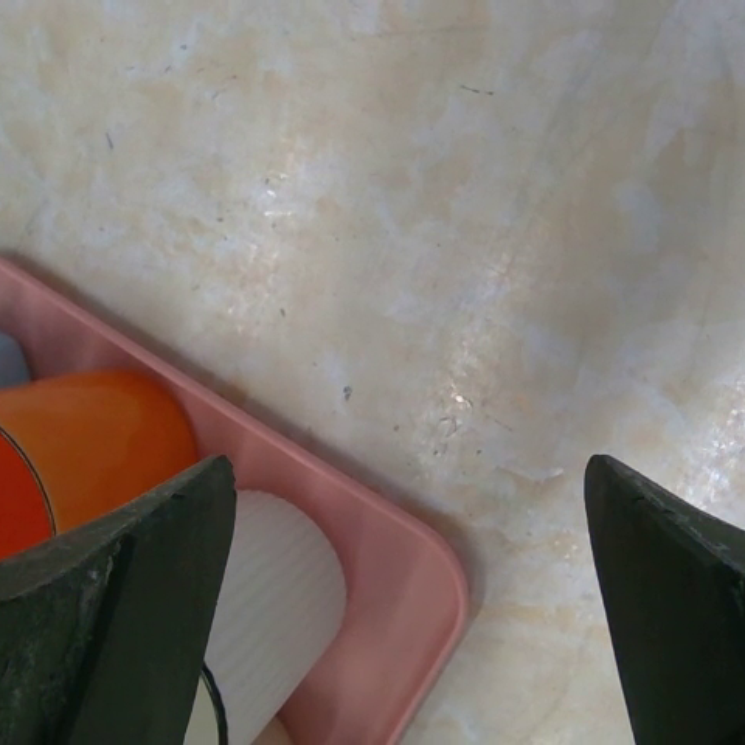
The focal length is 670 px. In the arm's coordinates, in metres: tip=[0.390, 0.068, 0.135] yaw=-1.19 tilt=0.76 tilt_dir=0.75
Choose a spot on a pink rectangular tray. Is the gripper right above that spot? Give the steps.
Pink rectangular tray: pixel (351, 706)
Spot straight below the gripper: (513, 382)
Gap right in the picture ≈ -0.075 m
Gap up in the picture ≈ -0.162 m
Picture right, in the arm's axes = (cos(yaw), sin(yaw)) = (cos(-1.19), sin(-1.19)) = (0.372, -0.928)
Picture up, in the arm's axes = (-sin(yaw), cos(yaw)) = (0.928, 0.372)
Move = gap right × picture right + gap up × picture up = -0.075 × (0.372, -0.928) + (-0.162) × (0.928, 0.372) = (-0.178, 0.009) m
Goal = tip + move = (0.390, 0.068) + (-0.178, 0.009) = (0.212, 0.077) m
Distance to move = √((-0.178)² + 0.009²) = 0.178 m
Lined up (within 0.02 m)? 0.178 ≥ 0.02, so no
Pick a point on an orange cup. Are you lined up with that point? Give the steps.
Orange cup: pixel (36, 474)
Spot straight below the gripper: (513, 382)
Gap right in the picture ≈ -0.151 m
Gap up in the picture ≈ -0.028 m
Picture right, in the arm's axes = (cos(yaw), sin(yaw)) = (cos(-1.19), sin(-1.19)) = (0.372, -0.928)
Picture up, in the arm's axes = (-sin(yaw), cos(yaw)) = (0.928, 0.372)
Move = gap right × picture right + gap up × picture up = -0.151 × (0.372, -0.928) + (-0.028) × (0.928, 0.372) = (-0.082, 0.130) m
Goal = tip + move = (0.390, 0.068) + (-0.082, 0.130) = (0.308, 0.198) m
Distance to move = √((-0.082)² + 0.130²) = 0.154 m
Lined up (within 0.02 m)? 0.154 ≥ 0.02, so no
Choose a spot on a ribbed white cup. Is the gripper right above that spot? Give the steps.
Ribbed white cup: pixel (278, 620)
Spot straight below the gripper: (513, 382)
Gap right in the picture ≈ -0.076 m
Gap up in the picture ≈ -0.086 m
Picture right, in the arm's axes = (cos(yaw), sin(yaw)) = (cos(-1.19), sin(-1.19)) = (0.372, -0.928)
Picture up, in the arm's axes = (-sin(yaw), cos(yaw)) = (0.928, 0.372)
Move = gap right × picture right + gap up × picture up = -0.076 × (0.372, -0.928) + (-0.086) × (0.928, 0.372) = (-0.108, 0.039) m
Goal = tip + move = (0.390, 0.068) + (-0.108, 0.039) = (0.282, 0.107) m
Distance to move = √((-0.108)² + 0.039²) = 0.115 m
Lined up (within 0.02 m)? 0.115 ≥ 0.02, so no
